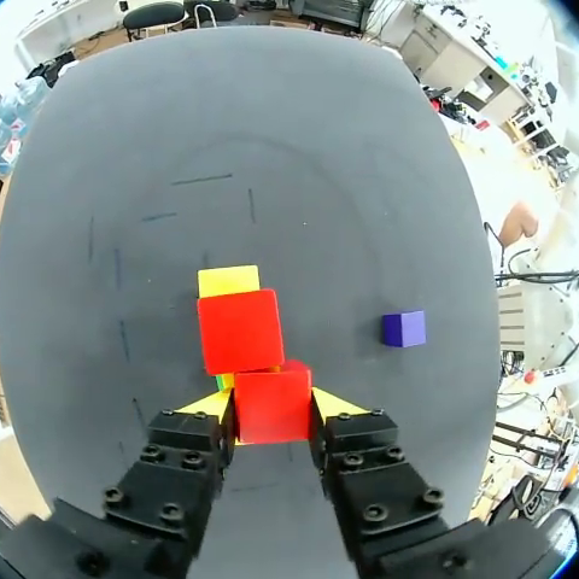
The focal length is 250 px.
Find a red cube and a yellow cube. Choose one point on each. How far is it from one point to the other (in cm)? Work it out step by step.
Red cube: pixel (272, 403), depth ≈ 9.3 cm
Yellow cube: pixel (229, 280), depth ≈ 12.5 cm
Difference across the image ≈ 5.4 cm
Depth difference = 12.5 − 9.3 = 3.2 cm
Total distance = √(difference across the image² + depth difference²) = √(5.4² + 3.2²) = 6.3 cm
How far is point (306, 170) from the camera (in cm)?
23.5
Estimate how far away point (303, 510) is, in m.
0.197
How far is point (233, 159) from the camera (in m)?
0.226
